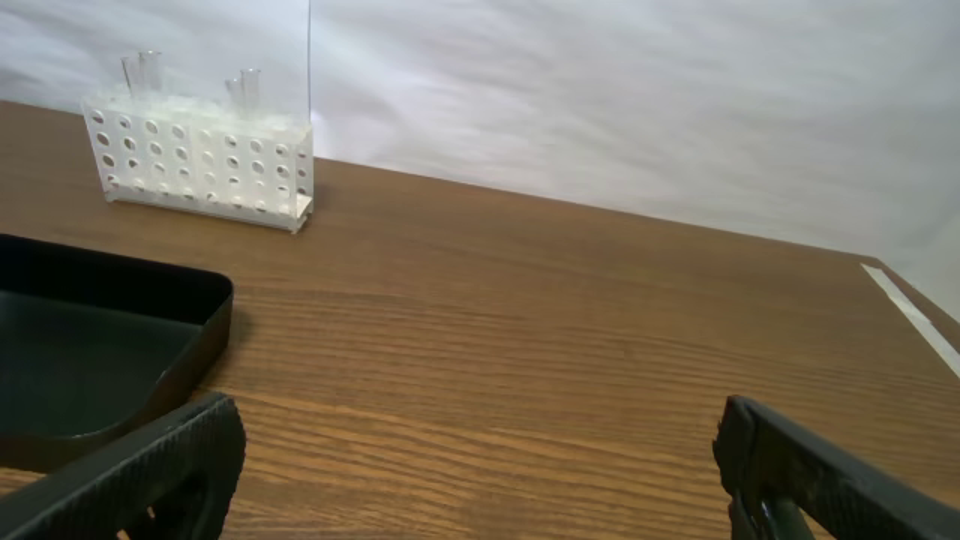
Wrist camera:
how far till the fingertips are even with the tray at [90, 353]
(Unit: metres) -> 0.163
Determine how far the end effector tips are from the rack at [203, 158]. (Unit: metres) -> 0.428
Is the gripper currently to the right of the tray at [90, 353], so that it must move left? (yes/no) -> yes
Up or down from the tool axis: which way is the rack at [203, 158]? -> down
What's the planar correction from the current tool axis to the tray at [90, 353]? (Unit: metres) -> 0.242 left and 0.111 down
